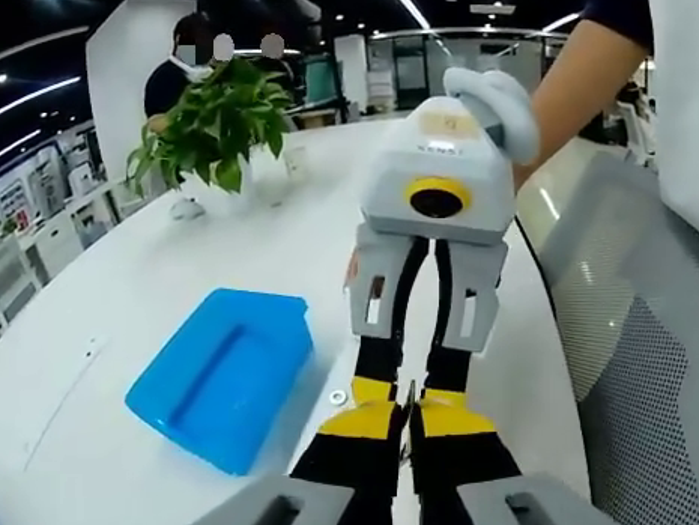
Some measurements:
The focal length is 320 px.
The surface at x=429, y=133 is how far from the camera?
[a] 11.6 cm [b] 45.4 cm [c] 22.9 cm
a
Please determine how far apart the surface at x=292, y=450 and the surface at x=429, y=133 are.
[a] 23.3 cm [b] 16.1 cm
a
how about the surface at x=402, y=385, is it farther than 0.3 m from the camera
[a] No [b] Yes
a
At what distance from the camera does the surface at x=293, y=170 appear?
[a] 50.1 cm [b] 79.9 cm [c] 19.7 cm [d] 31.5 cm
b
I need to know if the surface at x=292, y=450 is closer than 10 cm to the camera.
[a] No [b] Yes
a
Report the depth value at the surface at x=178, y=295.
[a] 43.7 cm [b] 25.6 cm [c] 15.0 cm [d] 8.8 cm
a
